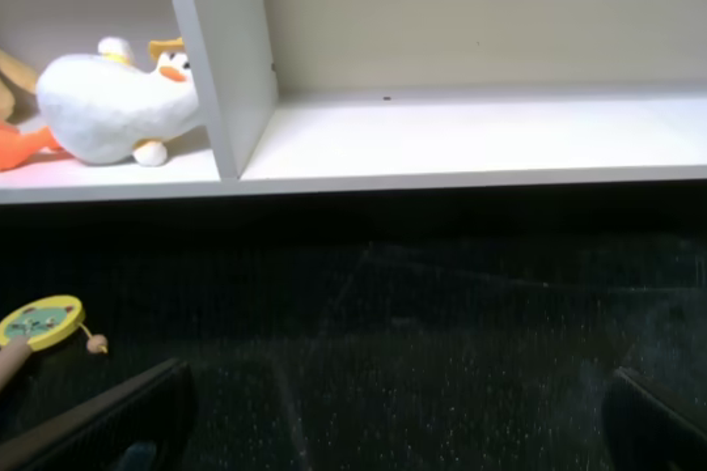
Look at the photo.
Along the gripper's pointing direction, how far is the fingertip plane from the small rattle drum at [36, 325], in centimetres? The small rattle drum at [36, 325]: 15 centimetres.
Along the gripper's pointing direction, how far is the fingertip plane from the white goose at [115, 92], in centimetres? The white goose at [115, 92]: 22 centimetres.
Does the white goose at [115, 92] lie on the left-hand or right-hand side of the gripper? Pretty sure it's left.
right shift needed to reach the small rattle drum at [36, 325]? No
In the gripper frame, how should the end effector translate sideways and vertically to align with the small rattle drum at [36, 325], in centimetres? The gripper should go 25 centimetres to the left and 12 centimetres down.
